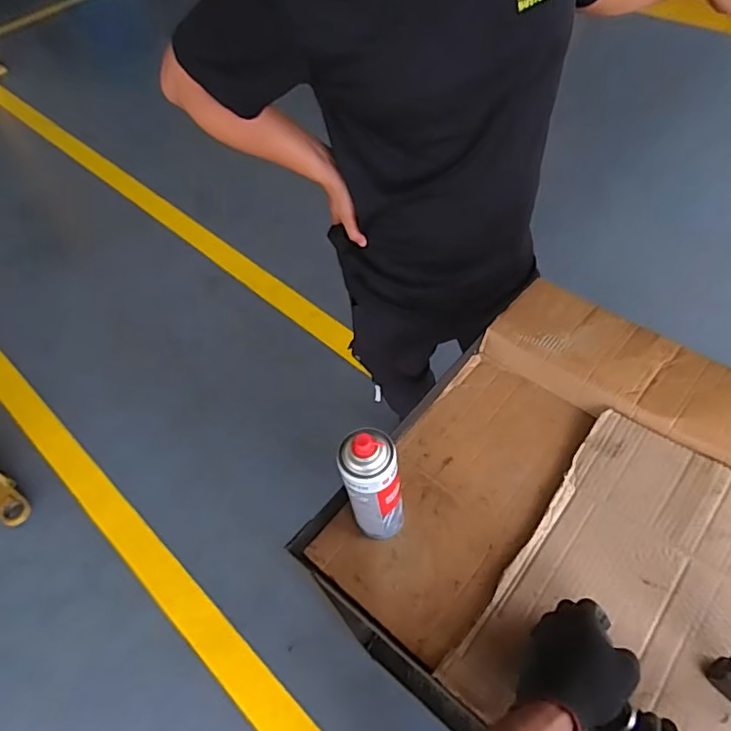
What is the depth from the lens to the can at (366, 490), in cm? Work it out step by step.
Edge pixels: (363, 428), (378, 539)
Physical span across the view ≈ 13.6 cm
Span in the image = √((378 - 363)² + (539 - 428)²) = 112 px
Focal length ≈ 540 px
Distance = focal length · physical span / span in the image = 540 · 13.6 / 112 = 65.6 cm
